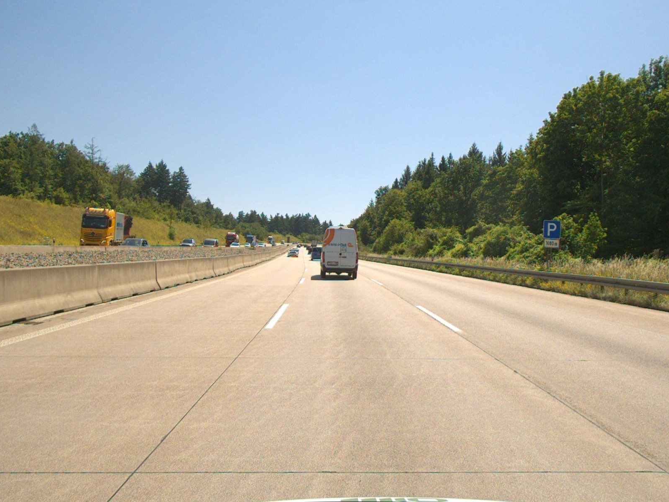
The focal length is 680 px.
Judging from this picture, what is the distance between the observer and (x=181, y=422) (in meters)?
6.07

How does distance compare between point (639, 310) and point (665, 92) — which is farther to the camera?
point (665, 92)

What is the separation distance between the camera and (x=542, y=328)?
13744mm

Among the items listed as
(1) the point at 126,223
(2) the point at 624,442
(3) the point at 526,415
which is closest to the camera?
(2) the point at 624,442

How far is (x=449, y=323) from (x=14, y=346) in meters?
8.33

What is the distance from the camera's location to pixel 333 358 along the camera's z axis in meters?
9.67

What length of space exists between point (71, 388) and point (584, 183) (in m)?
70.5

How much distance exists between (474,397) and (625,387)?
197 cm

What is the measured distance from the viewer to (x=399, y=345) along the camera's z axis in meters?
11.1

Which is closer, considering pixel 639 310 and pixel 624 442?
pixel 624 442

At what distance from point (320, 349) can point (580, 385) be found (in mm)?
4157

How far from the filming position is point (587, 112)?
62925mm

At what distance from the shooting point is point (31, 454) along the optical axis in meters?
5.18

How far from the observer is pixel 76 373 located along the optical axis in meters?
8.46

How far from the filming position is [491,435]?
5.64 m

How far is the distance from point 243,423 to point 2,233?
228ft

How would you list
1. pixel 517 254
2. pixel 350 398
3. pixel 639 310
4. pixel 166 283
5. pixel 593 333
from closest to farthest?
pixel 350 398, pixel 593 333, pixel 639 310, pixel 166 283, pixel 517 254

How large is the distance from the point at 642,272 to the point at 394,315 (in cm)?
1177

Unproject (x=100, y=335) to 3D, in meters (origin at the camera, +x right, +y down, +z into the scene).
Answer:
(-4.13, 1.42, 12.10)

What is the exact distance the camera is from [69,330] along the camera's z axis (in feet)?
42.3

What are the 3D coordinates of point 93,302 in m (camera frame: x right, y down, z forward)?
(-6.38, 1.29, 18.10)

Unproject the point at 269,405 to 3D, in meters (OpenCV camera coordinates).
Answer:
(-0.65, 1.47, 6.78)

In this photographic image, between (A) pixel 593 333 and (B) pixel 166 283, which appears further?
(B) pixel 166 283
